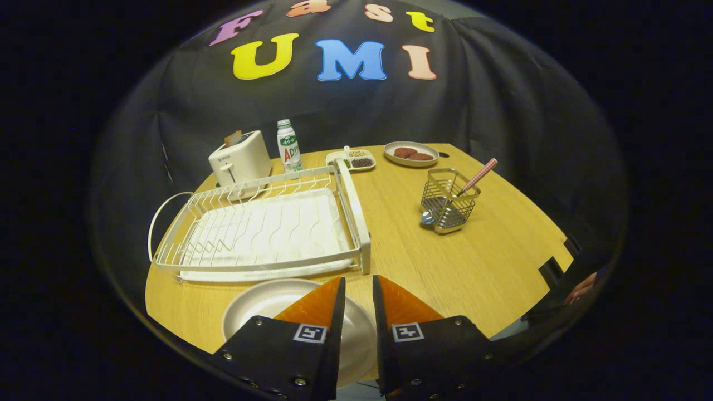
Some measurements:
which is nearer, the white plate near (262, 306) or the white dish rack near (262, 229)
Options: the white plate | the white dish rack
the white plate
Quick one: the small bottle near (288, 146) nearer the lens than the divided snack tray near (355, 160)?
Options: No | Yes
Yes
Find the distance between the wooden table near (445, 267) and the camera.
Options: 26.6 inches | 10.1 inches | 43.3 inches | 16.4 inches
10.1 inches
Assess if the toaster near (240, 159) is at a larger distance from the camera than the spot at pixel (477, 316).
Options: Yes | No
Yes
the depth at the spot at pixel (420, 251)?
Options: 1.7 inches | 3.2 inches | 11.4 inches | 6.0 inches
11.4 inches
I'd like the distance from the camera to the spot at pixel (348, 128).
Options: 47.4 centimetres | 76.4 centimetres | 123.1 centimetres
76.4 centimetres
